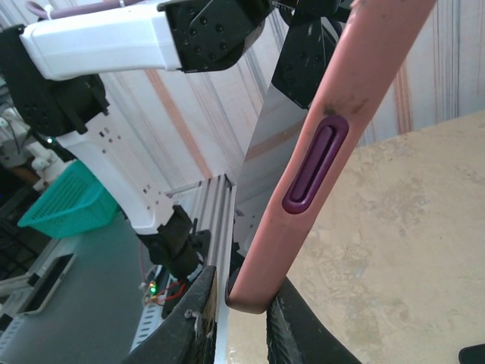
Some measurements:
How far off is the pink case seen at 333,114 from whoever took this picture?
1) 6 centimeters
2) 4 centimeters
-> 1
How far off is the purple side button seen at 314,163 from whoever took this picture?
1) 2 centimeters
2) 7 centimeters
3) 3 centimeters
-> 2
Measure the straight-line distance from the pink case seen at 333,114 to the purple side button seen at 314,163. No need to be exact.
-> 1 centimeter
